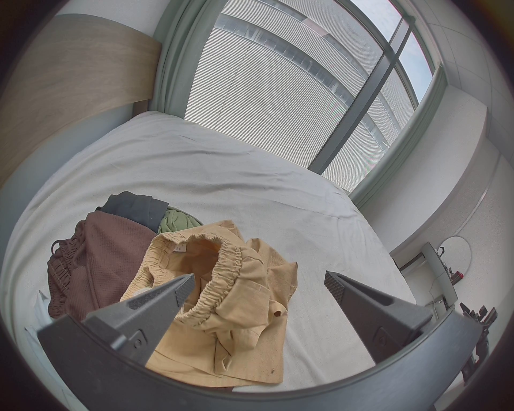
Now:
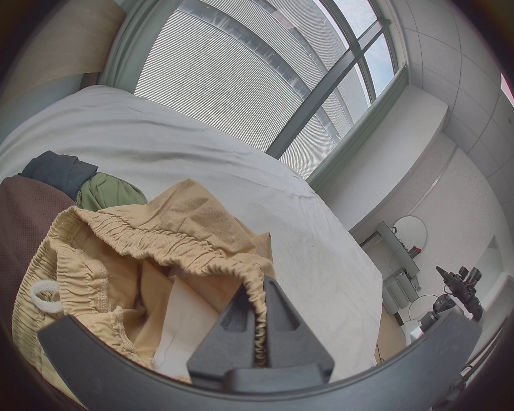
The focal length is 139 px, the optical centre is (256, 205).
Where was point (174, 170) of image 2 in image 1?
[226, 200]
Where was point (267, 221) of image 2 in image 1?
[301, 246]
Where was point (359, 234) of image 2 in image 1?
[403, 255]
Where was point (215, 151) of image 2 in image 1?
[259, 177]
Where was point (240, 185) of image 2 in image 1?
[280, 211]
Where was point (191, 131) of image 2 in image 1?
[238, 157]
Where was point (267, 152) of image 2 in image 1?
[311, 164]
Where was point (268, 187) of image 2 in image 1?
[306, 210]
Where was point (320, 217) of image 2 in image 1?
[357, 239]
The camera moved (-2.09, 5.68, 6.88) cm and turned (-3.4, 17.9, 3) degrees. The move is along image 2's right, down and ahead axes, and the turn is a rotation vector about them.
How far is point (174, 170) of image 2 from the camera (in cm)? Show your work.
Match in image 1: (226, 200)
Lens distortion: too large to triangulate
Estimated depth ≈ 31.1 cm
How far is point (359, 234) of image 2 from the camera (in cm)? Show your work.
Match in image 1: (403, 255)
Lens distortion: too large to triangulate
Estimated depth ≈ 204.5 cm
